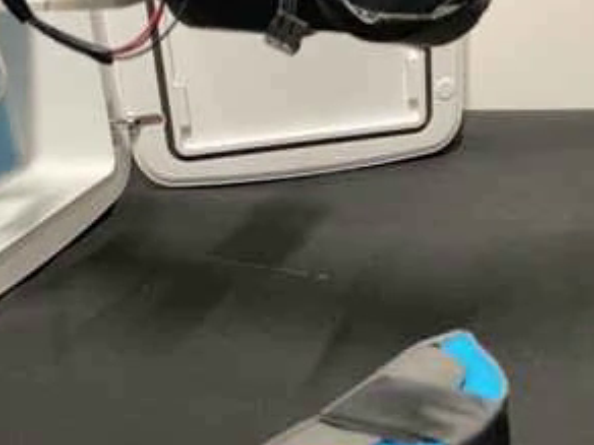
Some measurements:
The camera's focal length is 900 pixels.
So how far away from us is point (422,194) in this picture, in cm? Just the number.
62.0

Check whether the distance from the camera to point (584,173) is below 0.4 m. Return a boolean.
false

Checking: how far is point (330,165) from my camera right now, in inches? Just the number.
26.8

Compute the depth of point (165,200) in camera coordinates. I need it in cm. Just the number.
65.7

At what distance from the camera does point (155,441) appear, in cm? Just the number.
37.4

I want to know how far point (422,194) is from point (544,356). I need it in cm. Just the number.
22.8

